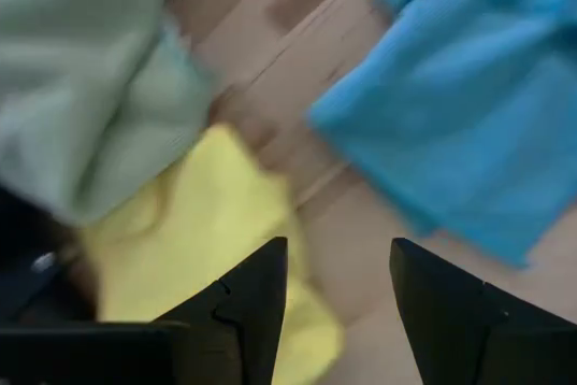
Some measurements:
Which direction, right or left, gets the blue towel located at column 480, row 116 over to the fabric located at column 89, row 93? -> Left.
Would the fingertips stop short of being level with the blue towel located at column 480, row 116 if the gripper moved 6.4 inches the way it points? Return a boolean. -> False
